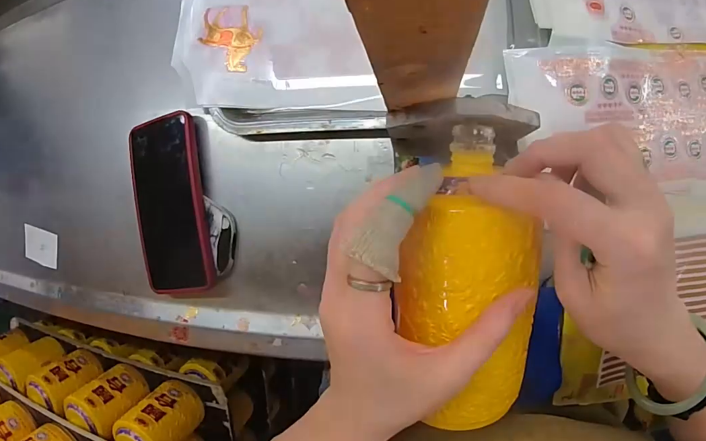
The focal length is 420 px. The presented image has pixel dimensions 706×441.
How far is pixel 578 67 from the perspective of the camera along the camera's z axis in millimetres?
293

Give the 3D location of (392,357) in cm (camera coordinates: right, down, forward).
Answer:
(1.8, 6.8, 19.7)

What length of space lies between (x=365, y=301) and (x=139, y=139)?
306 millimetres

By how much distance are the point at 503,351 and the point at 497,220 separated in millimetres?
82

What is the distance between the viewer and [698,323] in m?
0.201

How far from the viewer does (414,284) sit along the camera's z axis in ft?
0.734

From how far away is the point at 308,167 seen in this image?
0.357 metres

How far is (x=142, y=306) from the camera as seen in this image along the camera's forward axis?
1.323ft

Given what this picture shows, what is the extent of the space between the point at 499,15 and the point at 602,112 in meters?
0.124

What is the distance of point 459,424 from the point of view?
234mm

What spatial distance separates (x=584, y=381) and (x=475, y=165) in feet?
0.840

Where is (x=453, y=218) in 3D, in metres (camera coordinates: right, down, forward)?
(0.050, -0.001, 0.201)

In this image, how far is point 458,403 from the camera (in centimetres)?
22.9

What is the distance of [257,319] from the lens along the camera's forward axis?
37.4 cm

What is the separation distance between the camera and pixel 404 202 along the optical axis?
7.42 inches

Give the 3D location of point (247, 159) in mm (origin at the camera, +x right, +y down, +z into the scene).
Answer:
(-97, -55, 371)

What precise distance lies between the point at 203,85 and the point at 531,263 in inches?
12.29
